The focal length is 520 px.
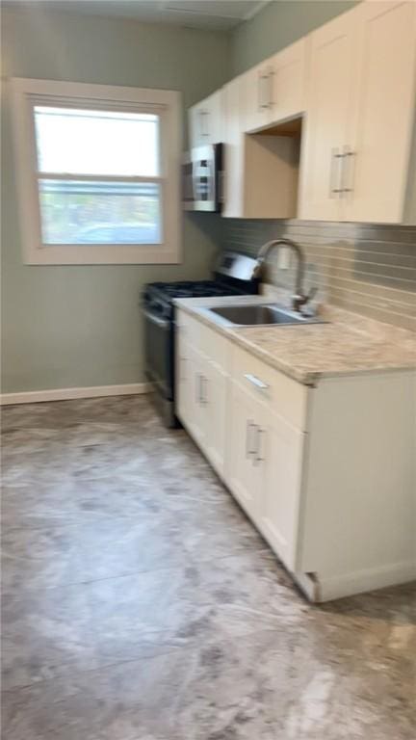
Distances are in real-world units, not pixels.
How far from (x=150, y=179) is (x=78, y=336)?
128 centimetres

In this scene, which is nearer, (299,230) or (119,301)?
(299,230)

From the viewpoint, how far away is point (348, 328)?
2426mm

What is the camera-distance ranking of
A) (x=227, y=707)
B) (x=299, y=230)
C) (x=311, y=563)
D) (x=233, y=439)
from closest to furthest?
1. (x=227, y=707)
2. (x=311, y=563)
3. (x=233, y=439)
4. (x=299, y=230)

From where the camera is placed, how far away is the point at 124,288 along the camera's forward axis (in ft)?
13.0

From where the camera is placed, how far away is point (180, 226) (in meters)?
3.96

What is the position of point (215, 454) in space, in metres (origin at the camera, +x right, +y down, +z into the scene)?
(0.04, 0.45, 2.76)

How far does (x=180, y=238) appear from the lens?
398cm

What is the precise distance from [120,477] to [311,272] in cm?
152

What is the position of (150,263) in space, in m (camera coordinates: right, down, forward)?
(-0.43, -0.81, 3.95)

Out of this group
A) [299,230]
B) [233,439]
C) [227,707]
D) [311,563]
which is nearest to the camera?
[227,707]

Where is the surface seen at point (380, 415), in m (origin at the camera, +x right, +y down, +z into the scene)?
(0.60, 0.16, 1.82)

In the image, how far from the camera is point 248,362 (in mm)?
2205

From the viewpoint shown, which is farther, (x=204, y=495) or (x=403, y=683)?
(x=204, y=495)

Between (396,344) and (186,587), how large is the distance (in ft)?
4.16

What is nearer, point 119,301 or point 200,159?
point 200,159

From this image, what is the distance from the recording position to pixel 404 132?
1.63m

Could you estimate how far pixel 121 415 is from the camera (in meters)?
3.71

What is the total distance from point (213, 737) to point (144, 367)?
2906 millimetres

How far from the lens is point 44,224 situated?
12.1ft

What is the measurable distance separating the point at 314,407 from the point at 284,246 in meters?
1.60

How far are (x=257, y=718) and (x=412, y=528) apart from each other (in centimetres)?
92

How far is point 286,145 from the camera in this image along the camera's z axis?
289 cm
